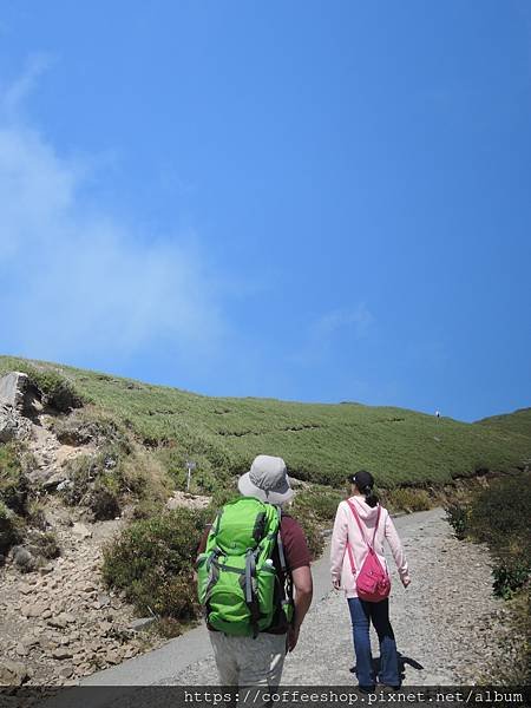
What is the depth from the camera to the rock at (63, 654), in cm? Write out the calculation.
Edges: (51, 656), (72, 653)
Actual size parallel to the image plane ≈ 33.3 cm
Size in pixels = √((72 − 51)² + (656 − 653)²) = 21 px
Focal length ≈ 560 px
Distance from the camera = focal length × actual size / size in pixels = 560 × 33.3 / 21 = 888.0 cm
